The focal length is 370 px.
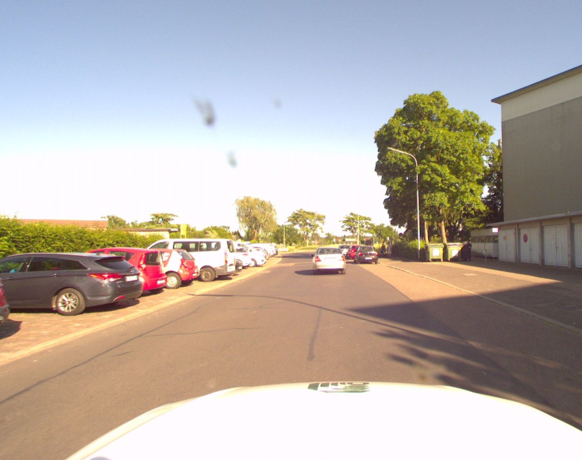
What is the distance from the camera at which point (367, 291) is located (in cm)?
1168

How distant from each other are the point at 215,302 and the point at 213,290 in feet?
11.4

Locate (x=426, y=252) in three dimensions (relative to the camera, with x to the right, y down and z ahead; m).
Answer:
(10.40, 1.69, 27.43)

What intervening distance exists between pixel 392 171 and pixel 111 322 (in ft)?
93.6

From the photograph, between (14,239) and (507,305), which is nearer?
(507,305)

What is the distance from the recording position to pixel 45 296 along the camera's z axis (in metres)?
9.40

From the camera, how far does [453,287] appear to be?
41.3ft

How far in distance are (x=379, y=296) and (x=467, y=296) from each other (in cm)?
248

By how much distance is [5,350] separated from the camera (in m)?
6.32

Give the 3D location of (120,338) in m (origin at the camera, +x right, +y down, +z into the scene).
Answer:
(-2.89, 1.85, 6.81)

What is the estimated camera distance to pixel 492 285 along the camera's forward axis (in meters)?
12.4

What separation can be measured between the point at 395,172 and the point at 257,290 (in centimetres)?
2341

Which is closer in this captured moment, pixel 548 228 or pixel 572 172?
pixel 548 228

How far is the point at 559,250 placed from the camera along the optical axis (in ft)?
62.4

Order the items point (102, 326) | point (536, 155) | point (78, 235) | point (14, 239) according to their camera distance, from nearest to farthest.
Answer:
point (102, 326) → point (14, 239) → point (78, 235) → point (536, 155)

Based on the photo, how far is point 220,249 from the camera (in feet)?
58.4

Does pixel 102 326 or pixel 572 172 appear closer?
pixel 102 326

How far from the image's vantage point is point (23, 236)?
1586 centimetres

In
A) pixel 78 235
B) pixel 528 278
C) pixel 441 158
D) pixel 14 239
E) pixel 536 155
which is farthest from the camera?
pixel 536 155

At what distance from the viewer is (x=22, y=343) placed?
678 centimetres

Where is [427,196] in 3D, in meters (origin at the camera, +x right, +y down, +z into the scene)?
(11.18, -2.67, 29.37)

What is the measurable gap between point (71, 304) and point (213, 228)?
4499cm

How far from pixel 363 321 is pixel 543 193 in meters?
35.2
